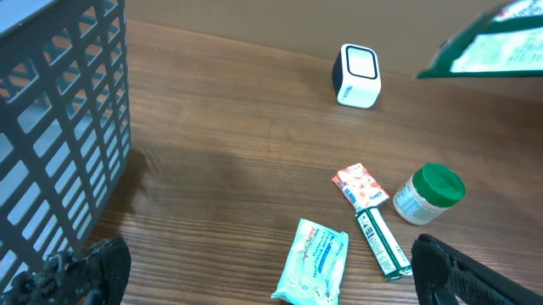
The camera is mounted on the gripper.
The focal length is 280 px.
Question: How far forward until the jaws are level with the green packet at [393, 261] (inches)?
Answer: 7.4

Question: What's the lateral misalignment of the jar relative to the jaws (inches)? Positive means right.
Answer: 8.6

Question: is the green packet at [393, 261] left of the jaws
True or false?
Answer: False.

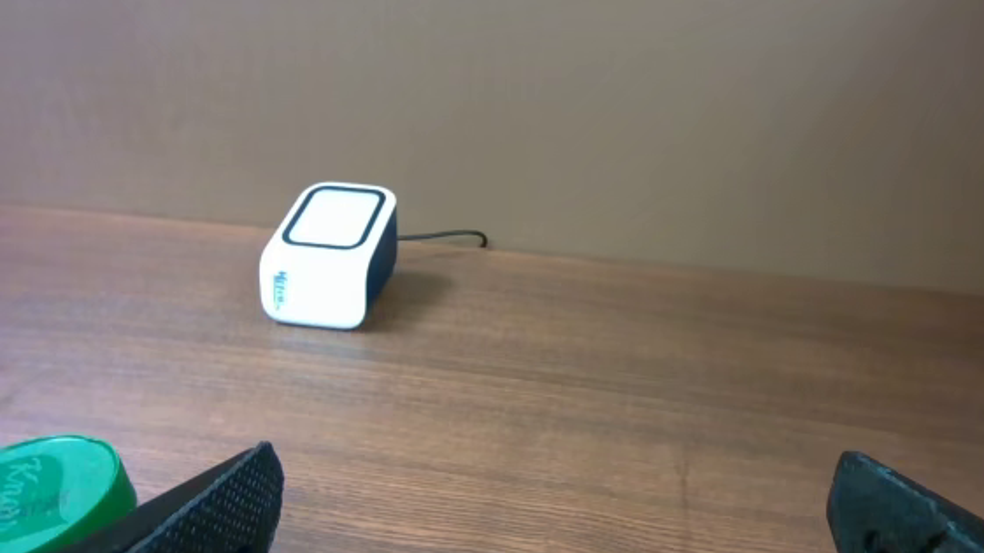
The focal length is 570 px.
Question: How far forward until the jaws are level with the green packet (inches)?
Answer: 3.2

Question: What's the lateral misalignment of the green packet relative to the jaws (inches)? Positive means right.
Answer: -7.1

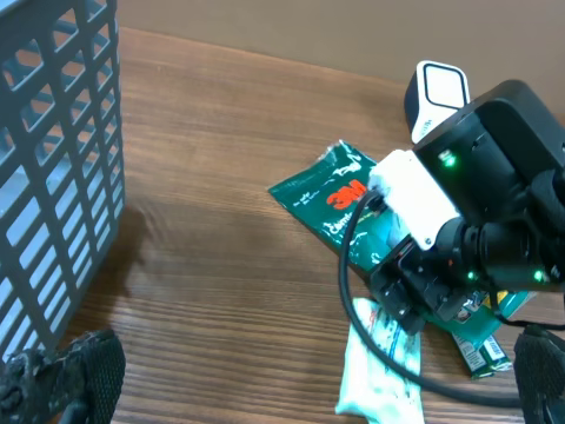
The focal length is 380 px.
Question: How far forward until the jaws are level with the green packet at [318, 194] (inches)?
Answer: 14.2

